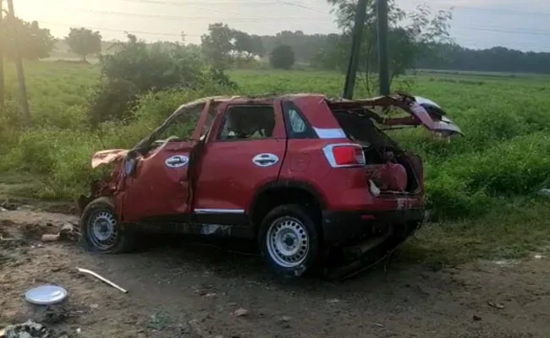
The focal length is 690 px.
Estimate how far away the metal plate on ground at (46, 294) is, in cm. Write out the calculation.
Edge pixels: (24, 297), (67, 292)
Actual size ≈ 38.2 cm
Size in pixels = √((67 − 24)² + (297 − 292)²) = 43 px
Depth = focal length × actual size ÷ size in pixels = 690 × 38.2 ÷ 43 = 613.0 cm
